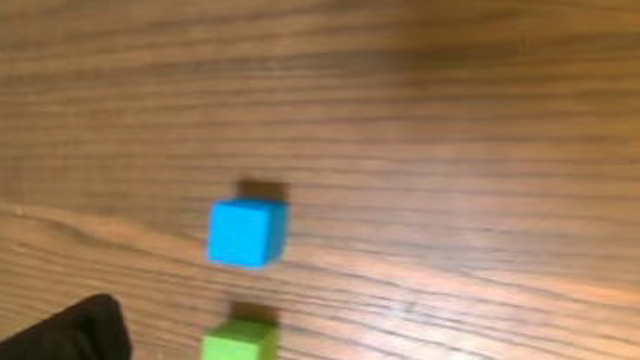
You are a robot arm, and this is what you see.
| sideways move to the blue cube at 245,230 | 7.2 cm to the left |
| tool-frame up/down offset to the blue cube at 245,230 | 7.9 cm down |
